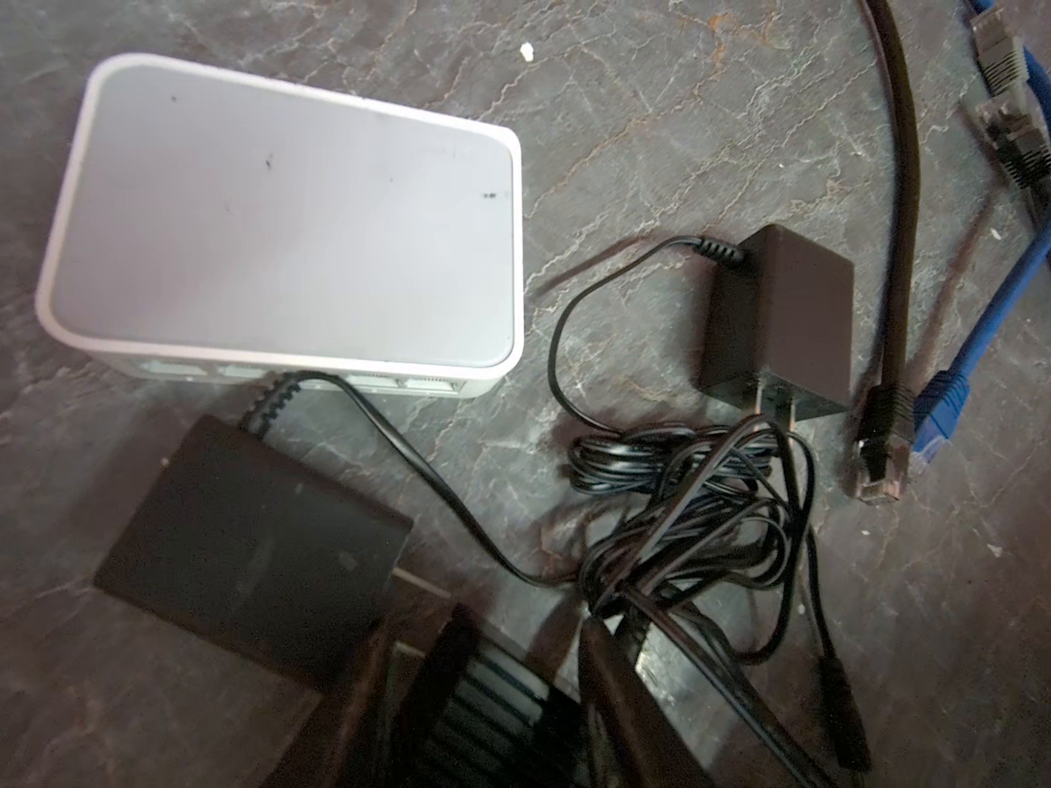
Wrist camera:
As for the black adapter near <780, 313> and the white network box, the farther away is the black adapter.
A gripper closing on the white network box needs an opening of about 71 millimeters.
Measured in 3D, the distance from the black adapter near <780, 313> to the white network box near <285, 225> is 138 millimeters.
